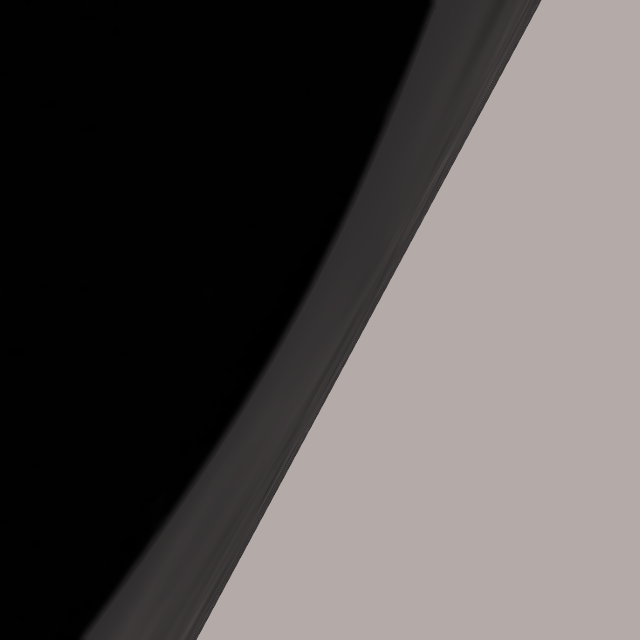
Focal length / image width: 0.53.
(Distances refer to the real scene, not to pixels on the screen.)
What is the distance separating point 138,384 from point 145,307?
4.2cm

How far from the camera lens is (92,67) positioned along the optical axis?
0.235ft

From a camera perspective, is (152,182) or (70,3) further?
(152,182)

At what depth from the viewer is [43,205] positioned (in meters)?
0.076

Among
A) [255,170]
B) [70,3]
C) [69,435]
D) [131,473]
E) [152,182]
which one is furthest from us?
[131,473]

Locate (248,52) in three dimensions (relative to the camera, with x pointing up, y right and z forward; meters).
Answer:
(0.085, -0.023, 0.111)

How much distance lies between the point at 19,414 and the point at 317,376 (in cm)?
9.1

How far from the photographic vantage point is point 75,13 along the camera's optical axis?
6.4cm

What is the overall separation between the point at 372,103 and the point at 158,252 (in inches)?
8.53

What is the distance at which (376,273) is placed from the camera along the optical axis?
0.267 ft

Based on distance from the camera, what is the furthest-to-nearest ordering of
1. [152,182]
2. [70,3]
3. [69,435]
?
[69,435]
[152,182]
[70,3]

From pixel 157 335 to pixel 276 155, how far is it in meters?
0.097

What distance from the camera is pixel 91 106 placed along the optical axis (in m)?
0.075

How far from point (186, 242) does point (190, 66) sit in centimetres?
5.6

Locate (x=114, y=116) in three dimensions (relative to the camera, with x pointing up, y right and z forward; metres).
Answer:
(0.047, -0.048, 0.081)

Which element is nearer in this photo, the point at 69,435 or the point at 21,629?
the point at 69,435

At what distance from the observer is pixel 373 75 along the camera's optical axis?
23.0 centimetres

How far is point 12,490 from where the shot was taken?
11.1 cm

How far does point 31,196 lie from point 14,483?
0.093 metres

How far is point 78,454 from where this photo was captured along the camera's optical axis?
5.31 inches

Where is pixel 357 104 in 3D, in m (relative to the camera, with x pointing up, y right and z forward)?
(0.141, 0.025, 0.230)

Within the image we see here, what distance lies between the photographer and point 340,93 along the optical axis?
0.195 meters

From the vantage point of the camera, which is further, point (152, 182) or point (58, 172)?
point (152, 182)
